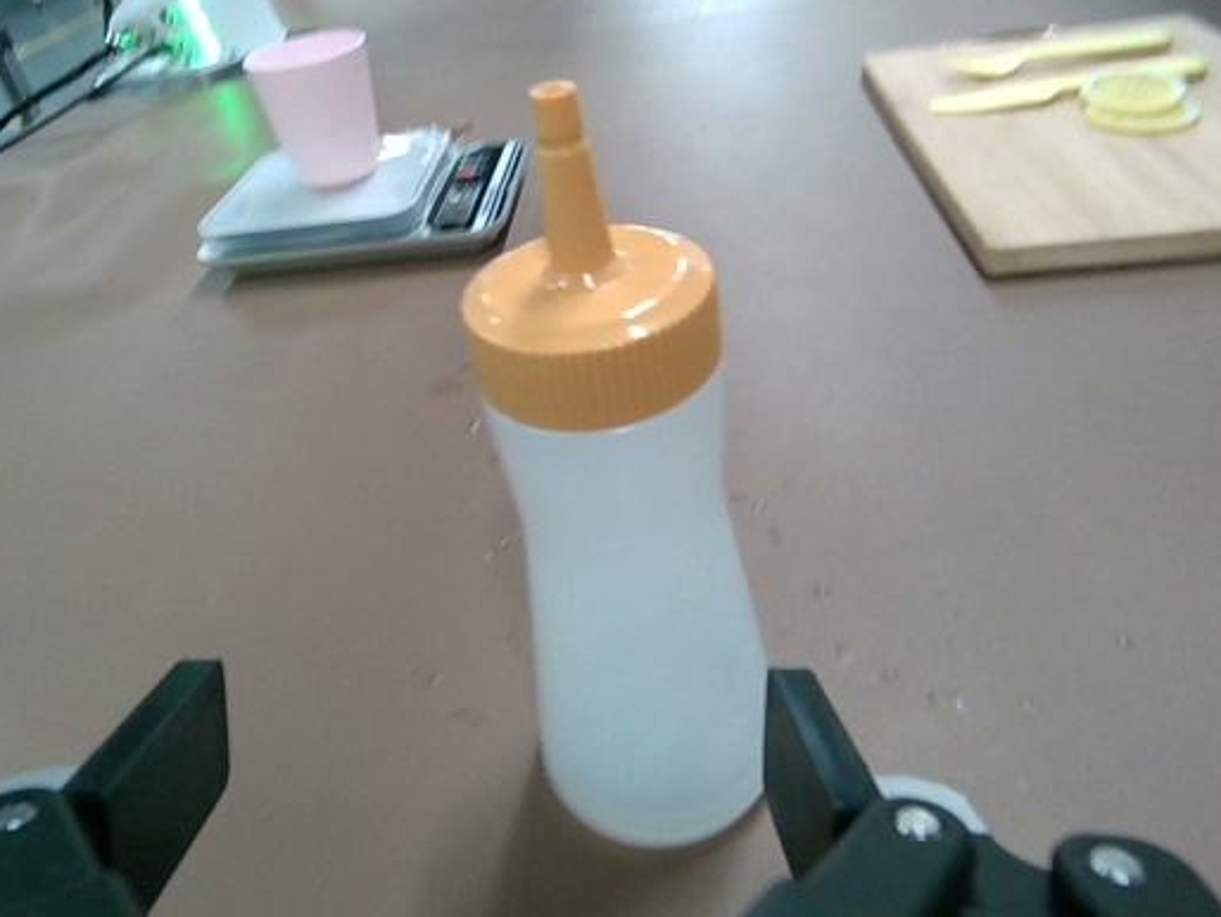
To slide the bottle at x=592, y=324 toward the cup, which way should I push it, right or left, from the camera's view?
left
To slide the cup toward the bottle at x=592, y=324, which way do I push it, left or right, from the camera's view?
right
